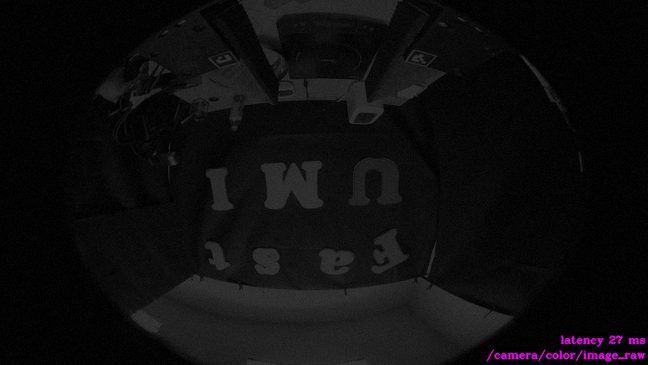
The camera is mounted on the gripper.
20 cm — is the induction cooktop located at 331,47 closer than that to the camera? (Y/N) N
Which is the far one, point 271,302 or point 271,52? Point 271,302, by depth.
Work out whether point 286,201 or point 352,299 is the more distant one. Point 352,299 is the farther one.
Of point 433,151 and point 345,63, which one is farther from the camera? Looks like point 433,151.
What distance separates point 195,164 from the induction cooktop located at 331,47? They're about 99.9 cm apart.
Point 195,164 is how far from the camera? Roughly 83.4 cm.
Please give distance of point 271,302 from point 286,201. It's about 125.6 cm.
